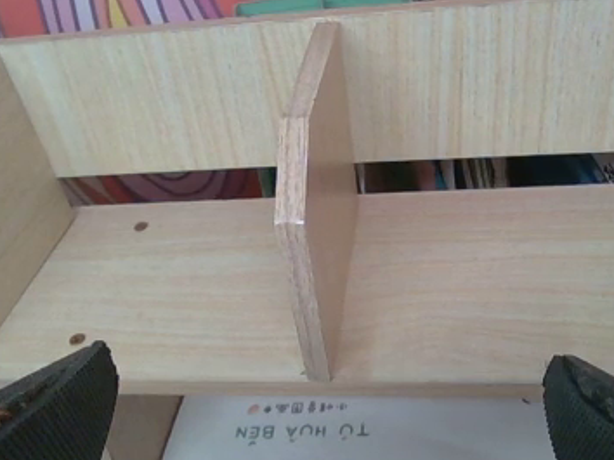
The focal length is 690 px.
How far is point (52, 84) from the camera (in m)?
0.376
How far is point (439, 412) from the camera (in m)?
0.420
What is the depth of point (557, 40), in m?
0.327
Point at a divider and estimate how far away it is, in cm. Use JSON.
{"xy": [316, 181], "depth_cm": 27.7}
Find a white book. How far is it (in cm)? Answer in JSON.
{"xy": [231, 441], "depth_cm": 42.9}
